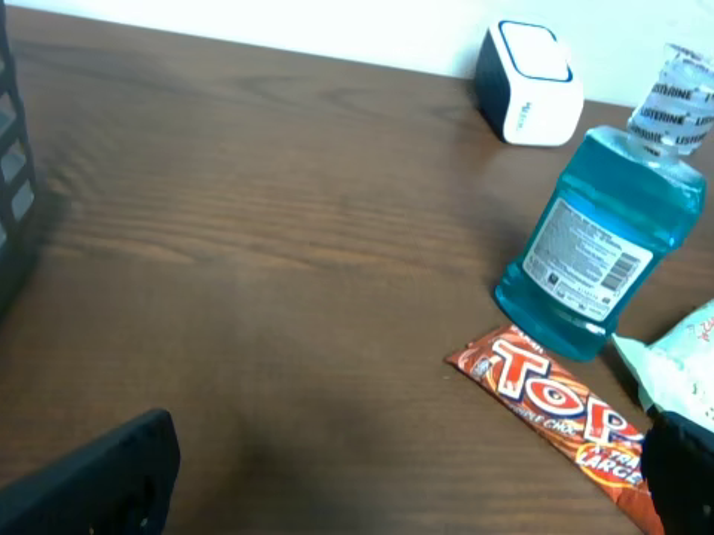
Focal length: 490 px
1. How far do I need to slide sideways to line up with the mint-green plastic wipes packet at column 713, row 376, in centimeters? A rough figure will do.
That's 18 cm right.
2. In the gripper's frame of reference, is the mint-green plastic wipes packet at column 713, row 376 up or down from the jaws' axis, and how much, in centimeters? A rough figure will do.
It's 11 cm down in the gripper's frame.
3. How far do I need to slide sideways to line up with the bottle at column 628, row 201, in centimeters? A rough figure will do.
That's 11 cm right.
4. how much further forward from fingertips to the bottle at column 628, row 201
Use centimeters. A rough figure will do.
16 cm or so.
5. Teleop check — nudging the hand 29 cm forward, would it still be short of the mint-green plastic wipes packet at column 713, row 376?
No
